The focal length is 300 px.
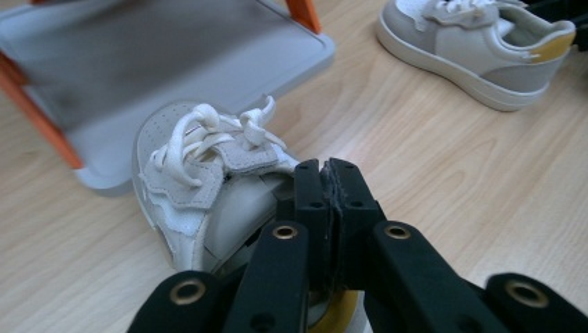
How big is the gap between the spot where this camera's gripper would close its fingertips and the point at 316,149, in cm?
12.5

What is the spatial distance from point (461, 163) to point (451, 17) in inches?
4.76

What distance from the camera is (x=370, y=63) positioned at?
0.965ft

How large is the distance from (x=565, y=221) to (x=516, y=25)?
154 millimetres

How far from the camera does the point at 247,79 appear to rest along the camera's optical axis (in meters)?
0.26

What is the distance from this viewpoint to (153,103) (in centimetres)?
24.6

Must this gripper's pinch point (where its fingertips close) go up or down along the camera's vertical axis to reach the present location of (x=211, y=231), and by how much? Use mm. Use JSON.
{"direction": "down", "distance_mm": 18}

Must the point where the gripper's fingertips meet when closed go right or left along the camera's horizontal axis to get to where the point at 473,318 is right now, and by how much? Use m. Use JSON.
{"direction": "right", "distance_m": 0.019}

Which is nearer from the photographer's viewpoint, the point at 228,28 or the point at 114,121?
the point at 114,121

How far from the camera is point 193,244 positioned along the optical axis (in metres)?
0.11

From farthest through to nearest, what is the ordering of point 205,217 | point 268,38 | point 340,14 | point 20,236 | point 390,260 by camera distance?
point 340,14 → point 268,38 → point 20,236 → point 205,217 → point 390,260

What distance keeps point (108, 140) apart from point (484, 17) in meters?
0.30

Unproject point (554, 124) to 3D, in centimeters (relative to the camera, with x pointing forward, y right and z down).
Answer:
(26.0, 22.6, -3.7)

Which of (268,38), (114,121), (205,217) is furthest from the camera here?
(268,38)

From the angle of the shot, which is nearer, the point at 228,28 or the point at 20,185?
the point at 20,185

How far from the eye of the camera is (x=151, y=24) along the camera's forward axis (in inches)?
11.90

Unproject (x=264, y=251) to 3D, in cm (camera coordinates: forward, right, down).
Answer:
(6.6, -0.7, 1.9)

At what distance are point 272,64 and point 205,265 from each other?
206 mm

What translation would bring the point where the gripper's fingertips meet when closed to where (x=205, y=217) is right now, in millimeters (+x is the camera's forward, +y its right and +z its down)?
(6, -45, 13)

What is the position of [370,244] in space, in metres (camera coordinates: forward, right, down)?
(0.075, 0.019, 0.019)

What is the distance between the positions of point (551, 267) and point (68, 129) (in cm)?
35.2

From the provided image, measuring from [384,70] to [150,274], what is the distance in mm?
259

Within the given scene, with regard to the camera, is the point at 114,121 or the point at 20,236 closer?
the point at 20,236

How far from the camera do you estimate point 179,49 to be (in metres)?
0.28

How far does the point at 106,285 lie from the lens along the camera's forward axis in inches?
6.99

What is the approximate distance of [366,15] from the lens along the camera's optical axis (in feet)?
1.11

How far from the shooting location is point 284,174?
13.8 cm
